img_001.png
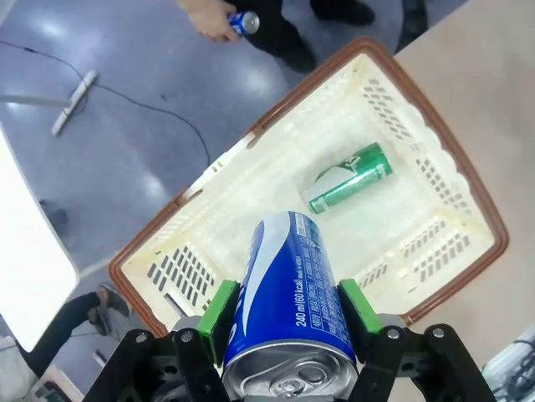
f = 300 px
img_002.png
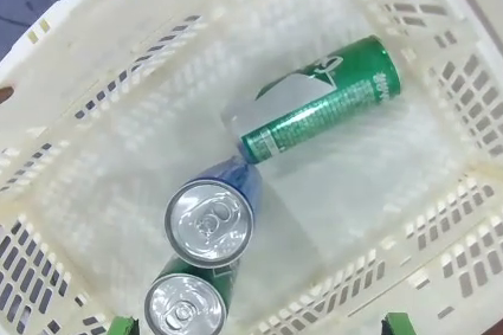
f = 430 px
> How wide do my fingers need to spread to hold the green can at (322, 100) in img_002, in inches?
1.8 in, roughly.
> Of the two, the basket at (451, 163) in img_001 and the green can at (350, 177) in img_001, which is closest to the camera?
The basket is nearer.
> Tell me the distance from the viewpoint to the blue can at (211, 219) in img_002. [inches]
Depth: 9.4 in.
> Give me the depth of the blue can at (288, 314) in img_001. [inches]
Somewhere near 4.0 in.
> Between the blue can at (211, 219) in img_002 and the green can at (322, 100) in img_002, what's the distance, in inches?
Close to 5.0 in.
